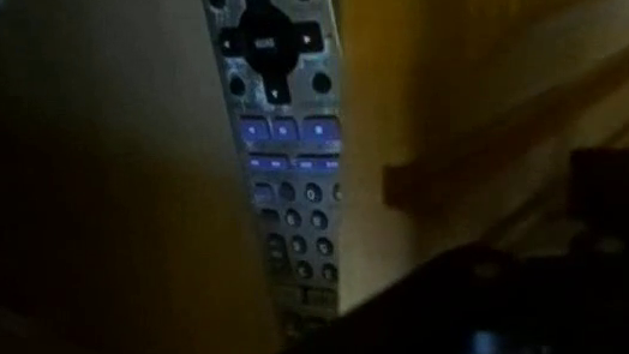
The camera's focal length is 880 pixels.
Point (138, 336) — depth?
40.3 cm

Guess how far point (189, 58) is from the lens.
33.1 cm

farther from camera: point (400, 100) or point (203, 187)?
point (203, 187)

